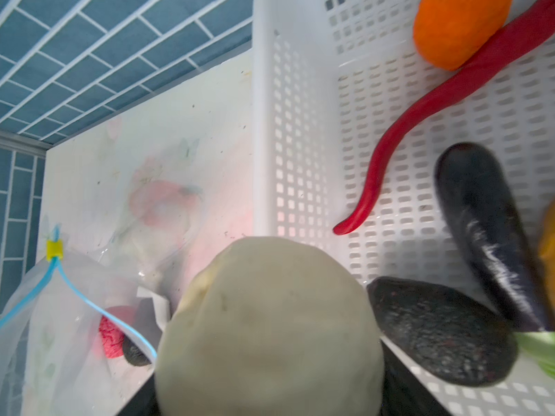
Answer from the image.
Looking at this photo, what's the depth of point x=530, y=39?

17.9 centimeters

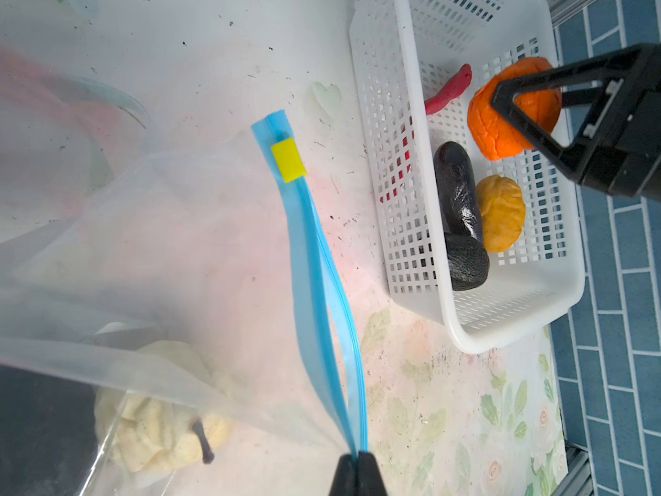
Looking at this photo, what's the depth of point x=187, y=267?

24.2 centimeters

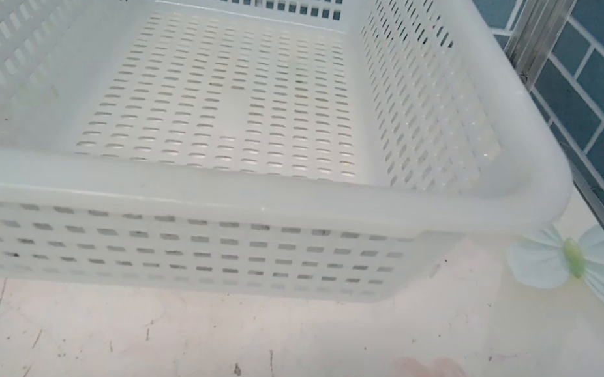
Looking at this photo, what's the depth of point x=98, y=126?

28.9 centimeters

